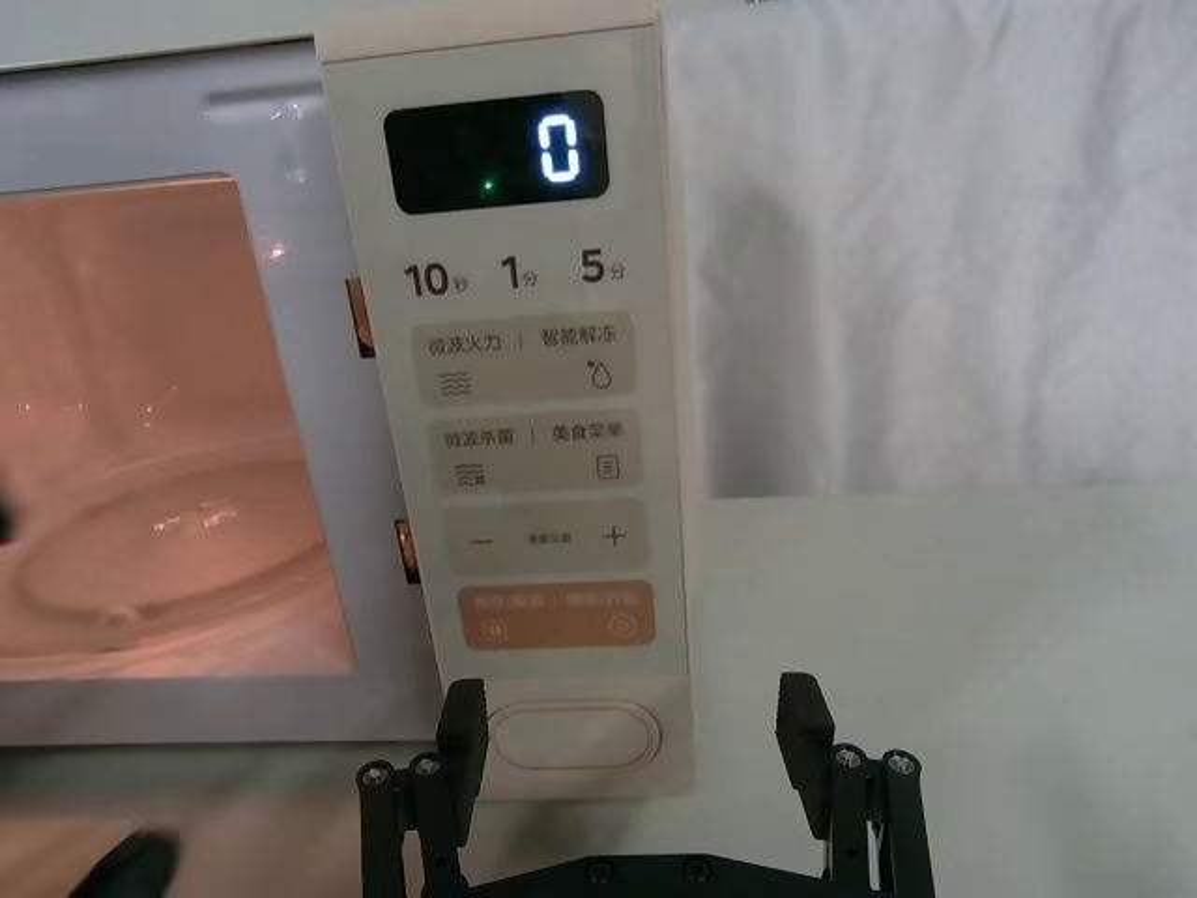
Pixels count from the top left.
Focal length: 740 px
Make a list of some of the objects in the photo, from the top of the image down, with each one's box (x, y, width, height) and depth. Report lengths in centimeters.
1. white cloth: [666, 0, 531, 496]; 49.2 cm
2. white microwave oven: [0, 0, 692, 795]; 20.1 cm

